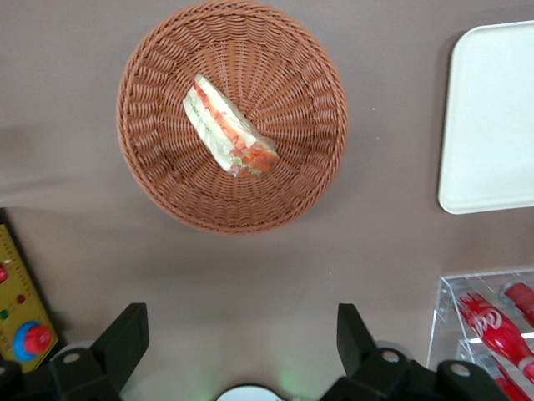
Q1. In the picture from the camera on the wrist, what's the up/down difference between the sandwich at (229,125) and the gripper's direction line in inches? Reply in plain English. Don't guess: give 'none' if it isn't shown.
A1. Estimate: 4.2 inches up.

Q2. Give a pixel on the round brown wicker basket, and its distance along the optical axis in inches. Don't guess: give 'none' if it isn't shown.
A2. (154,179), 17.4 inches

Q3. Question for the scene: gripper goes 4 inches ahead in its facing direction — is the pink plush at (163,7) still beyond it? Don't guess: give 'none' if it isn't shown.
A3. none

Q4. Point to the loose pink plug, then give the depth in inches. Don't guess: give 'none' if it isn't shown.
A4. none

